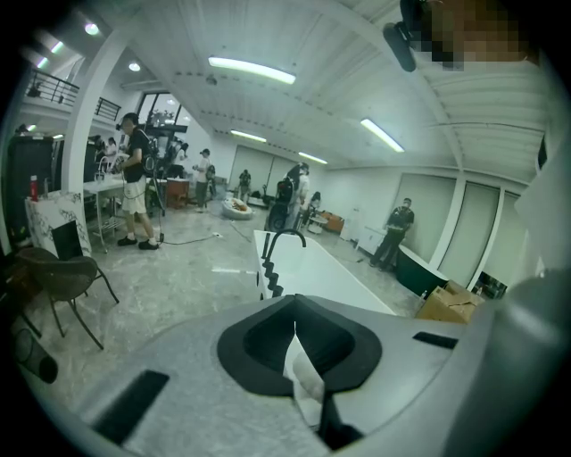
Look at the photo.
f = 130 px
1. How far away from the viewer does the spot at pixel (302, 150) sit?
About 479.3 cm from the camera.
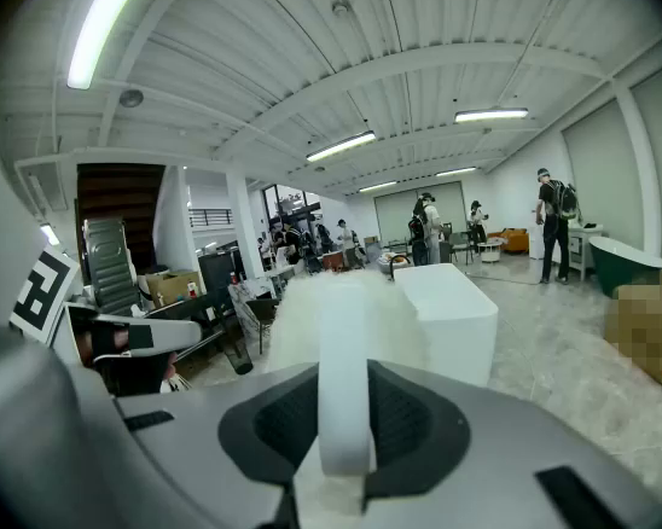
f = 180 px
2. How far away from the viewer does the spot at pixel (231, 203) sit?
About 280.3 cm from the camera.
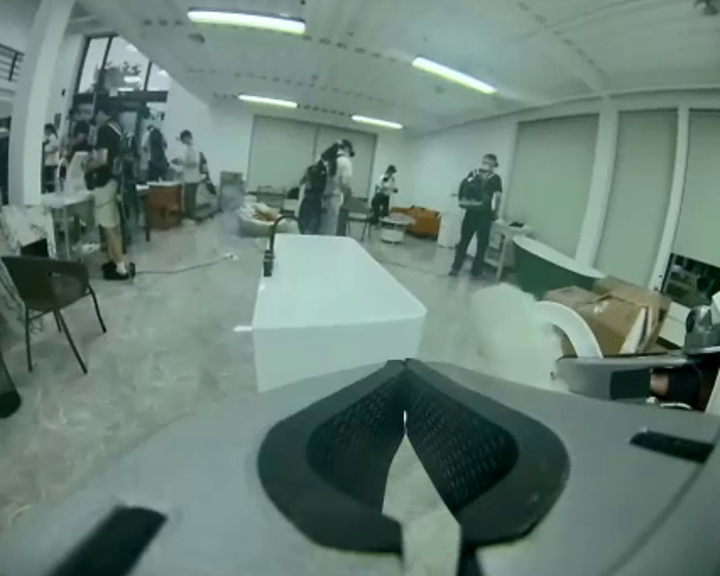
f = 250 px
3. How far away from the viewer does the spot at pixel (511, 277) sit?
About 332.2 cm from the camera.
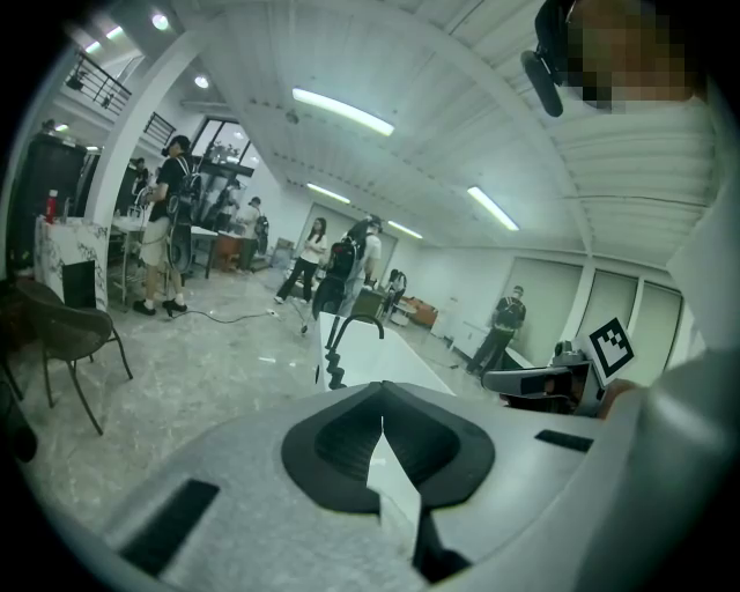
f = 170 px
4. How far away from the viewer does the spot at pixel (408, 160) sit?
About 228.3 cm from the camera.
